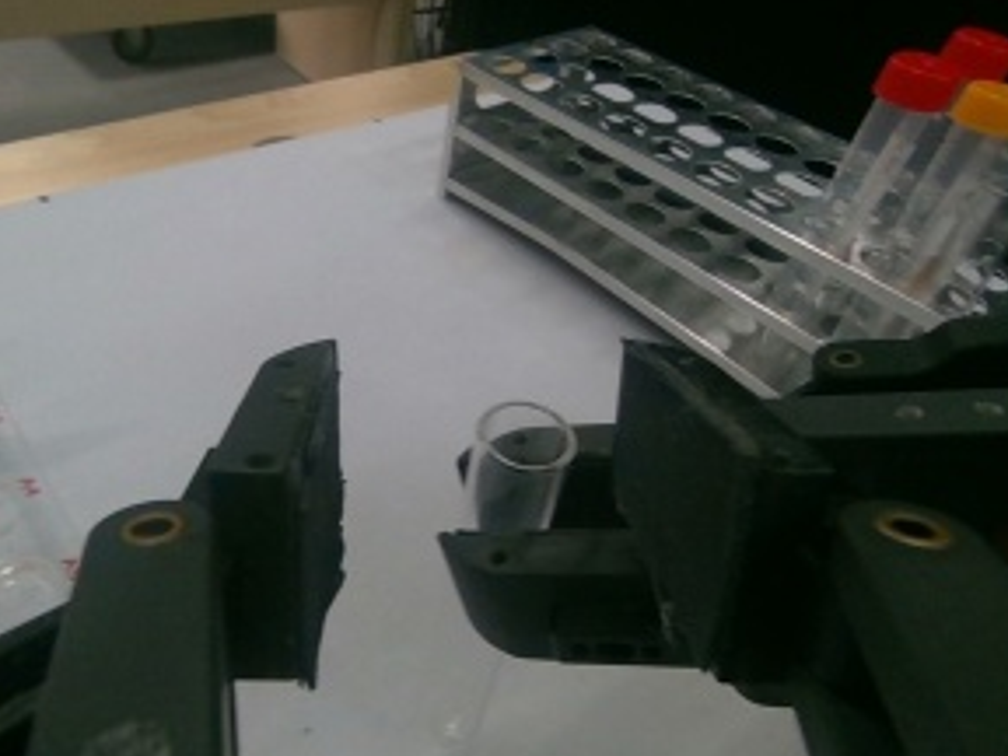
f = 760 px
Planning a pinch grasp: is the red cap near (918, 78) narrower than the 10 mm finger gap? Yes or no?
no
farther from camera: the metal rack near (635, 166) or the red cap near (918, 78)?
metal rack
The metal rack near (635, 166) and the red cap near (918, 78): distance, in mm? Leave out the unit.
101
